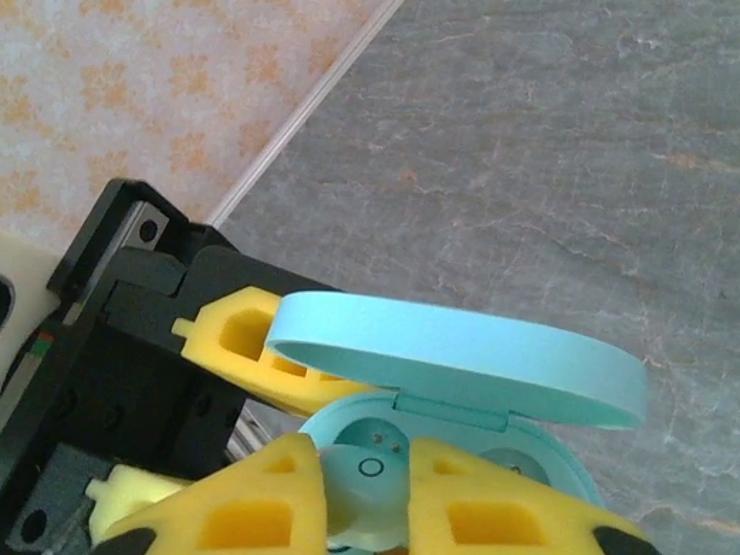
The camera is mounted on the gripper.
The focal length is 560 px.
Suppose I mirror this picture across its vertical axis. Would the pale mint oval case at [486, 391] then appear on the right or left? Left
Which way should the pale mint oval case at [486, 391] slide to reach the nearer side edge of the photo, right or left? Right
